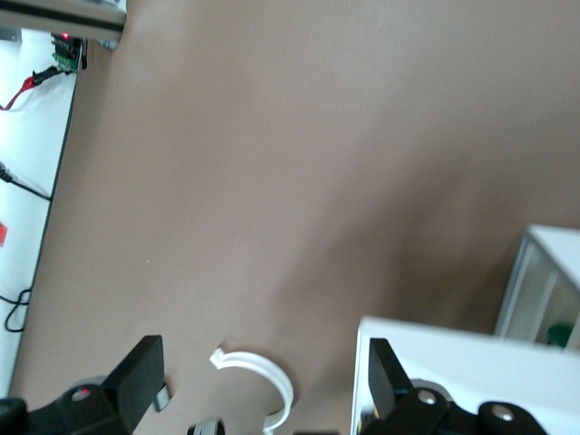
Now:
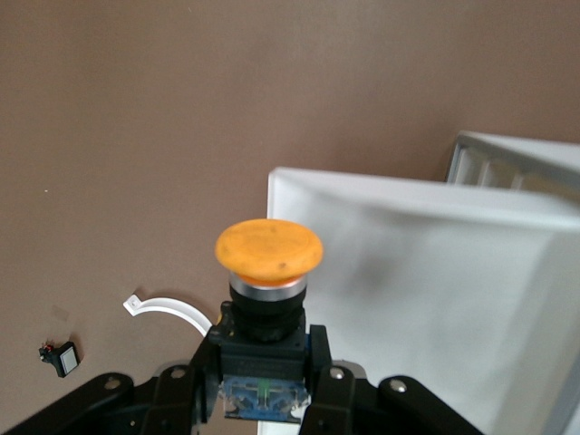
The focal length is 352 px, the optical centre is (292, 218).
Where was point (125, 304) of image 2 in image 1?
[212, 357]
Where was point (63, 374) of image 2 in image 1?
[158, 410]
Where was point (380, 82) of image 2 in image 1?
[449, 181]
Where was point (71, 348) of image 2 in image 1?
[164, 388]
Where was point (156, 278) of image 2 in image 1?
[238, 336]
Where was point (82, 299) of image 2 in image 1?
[175, 348]
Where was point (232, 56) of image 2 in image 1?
[311, 158]
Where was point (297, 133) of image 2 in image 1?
[369, 223]
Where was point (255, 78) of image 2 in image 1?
[331, 176]
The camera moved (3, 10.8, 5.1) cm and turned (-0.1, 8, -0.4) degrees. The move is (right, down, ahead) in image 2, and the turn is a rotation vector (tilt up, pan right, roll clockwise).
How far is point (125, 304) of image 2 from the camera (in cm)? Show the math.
Same point in image 1: (212, 357)
Lens distortion: small
With the camera's turn undone = (212, 357) rotated by (0.1, -8, 0.4) degrees = (157, 362)
Disparity in y = 362 − 304 = 58 px
Pixels from centre = 362 − 218 = 144 px
Depth = (focal length × move down − pixels from centre × move ahead) ÷ disparity = (352 × 10.8 − 144 × 5.1) ÷ 58 = (3801.6 − 734.4) ÷ 58 = 3067.2 ÷ 58 = 52.9 cm
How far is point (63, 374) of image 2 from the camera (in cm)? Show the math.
Same point in image 1: (158, 410)
Lens distortion: small
With the camera's turn undone = (158, 410) rotated by (0.1, -8, 0.4) degrees = (97, 421)
Disparity in y = 421 − 374 = 47 px
Pixels from centre = 421 − 218 = 203 px
Depth = (focal length × move down − pixels from centre × move ahead) ÷ disparity = (352 × 10.8 − 203 × 5.1) ÷ 47 = (3801.6 − 1035.3) ÷ 47 = 2766.3 ÷ 47 = 58.9 cm
